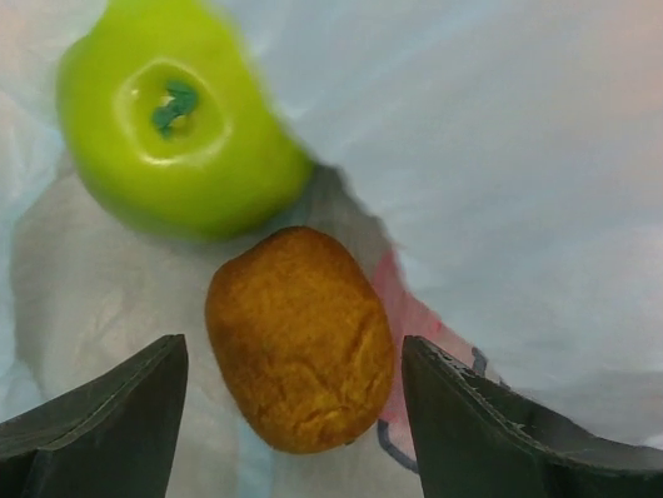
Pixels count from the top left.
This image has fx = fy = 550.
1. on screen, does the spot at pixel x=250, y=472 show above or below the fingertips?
The spot at pixel x=250, y=472 appears below the fingertips in the image.
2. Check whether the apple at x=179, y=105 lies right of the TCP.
no
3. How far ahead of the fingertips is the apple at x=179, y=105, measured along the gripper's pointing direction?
4.7 cm from the fingertips.
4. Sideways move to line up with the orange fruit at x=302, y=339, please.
I'd say 0.2 cm to the right.
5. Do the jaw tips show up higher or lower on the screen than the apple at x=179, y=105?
The jaw tips are lower in the 2D image.
